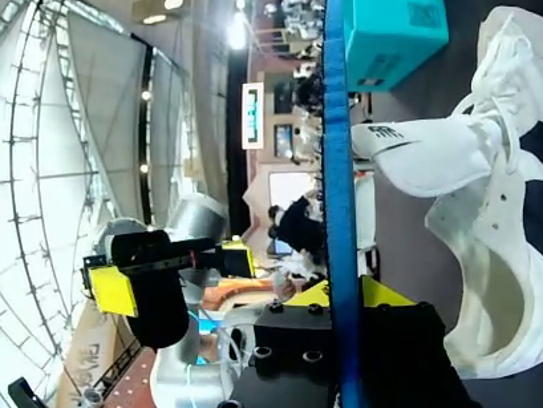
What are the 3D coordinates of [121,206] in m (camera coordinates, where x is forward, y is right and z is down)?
(5.104, -3.088, 0.133)

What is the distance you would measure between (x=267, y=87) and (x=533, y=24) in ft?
20.456

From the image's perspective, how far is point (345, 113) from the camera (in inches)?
3.08

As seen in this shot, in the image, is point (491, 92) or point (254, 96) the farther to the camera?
point (254, 96)

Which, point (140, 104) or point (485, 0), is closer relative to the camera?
point (485, 0)

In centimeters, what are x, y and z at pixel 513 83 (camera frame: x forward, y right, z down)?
(10.8, 14.0, -7.2)

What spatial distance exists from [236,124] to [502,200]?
22.052ft

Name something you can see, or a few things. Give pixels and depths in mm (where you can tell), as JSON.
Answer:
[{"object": "white shoe", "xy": [533, 234], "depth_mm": 97}, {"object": "insole", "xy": [336, 140]}]

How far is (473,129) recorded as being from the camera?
12.3 cm

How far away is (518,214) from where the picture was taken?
102mm

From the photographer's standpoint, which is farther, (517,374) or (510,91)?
(517,374)

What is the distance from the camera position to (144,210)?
18.697ft

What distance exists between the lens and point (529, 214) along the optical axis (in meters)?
0.099

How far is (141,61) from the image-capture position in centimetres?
526.9

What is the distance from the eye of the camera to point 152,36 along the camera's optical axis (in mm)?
5341

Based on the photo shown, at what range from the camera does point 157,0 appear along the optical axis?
15.849 feet

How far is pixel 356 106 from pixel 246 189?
4.777 meters

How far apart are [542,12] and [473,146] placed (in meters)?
0.165
